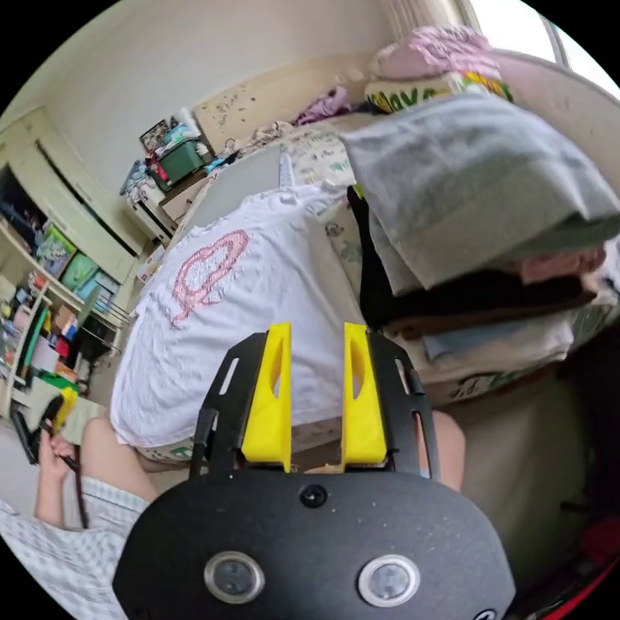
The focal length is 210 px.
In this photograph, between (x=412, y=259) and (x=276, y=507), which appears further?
(x=412, y=259)

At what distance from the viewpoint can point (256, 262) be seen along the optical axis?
525 millimetres

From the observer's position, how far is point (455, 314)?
0.874 ft

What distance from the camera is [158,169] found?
5.613 ft

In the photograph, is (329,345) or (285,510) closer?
(285,510)

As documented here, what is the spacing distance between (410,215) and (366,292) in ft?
0.53

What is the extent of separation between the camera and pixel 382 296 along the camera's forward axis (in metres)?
0.33

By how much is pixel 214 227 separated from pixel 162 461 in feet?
2.81

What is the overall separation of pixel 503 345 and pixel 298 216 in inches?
22.34

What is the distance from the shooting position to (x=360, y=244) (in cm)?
44.8

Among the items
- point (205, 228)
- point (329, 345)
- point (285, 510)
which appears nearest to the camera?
point (285, 510)

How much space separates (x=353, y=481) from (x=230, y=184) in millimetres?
1405

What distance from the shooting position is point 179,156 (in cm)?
170.0

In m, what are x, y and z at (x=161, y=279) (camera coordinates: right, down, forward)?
(-0.568, -0.128, 0.709)

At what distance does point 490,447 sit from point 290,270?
1.02 meters

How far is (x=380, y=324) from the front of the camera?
0.34m

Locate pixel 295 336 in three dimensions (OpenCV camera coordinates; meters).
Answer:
(-0.025, 0.046, 0.373)

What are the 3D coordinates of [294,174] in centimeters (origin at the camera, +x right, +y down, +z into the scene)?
(-7.1, -60.6, 85.9)

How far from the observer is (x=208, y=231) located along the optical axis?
2.482 feet

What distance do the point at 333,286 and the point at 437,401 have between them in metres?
0.32

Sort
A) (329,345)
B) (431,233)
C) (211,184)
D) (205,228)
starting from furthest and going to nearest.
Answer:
(211,184) > (205,228) > (329,345) > (431,233)

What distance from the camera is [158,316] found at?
570mm

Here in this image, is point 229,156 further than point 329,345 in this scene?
Yes
